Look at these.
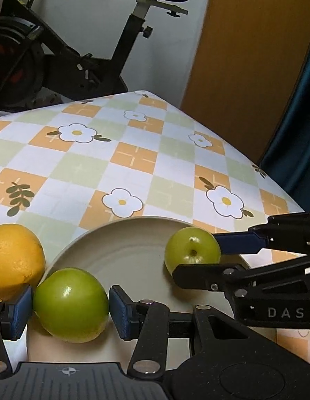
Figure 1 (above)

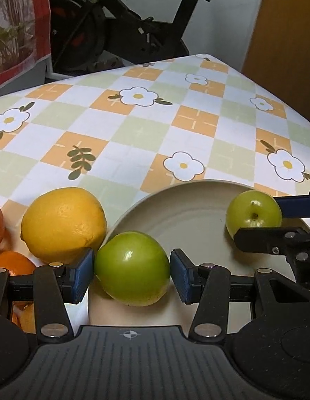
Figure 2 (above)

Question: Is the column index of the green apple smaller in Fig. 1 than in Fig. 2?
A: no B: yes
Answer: B: yes

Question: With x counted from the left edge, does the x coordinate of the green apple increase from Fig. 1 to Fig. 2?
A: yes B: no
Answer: A: yes

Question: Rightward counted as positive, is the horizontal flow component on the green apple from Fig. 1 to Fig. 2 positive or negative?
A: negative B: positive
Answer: B: positive

